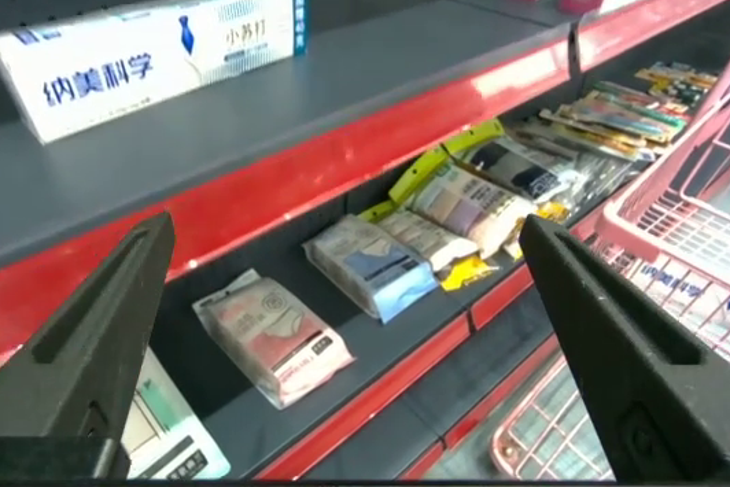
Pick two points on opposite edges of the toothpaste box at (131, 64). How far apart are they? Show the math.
Physical size ≈ 20.2 cm
Edges: (9, 90), (306, 29)
Apparent size = √((306 - 9)² + (90 - 29)²) = 303 px
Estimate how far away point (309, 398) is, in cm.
57.1
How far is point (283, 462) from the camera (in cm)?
53.6
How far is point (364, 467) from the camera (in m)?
0.891
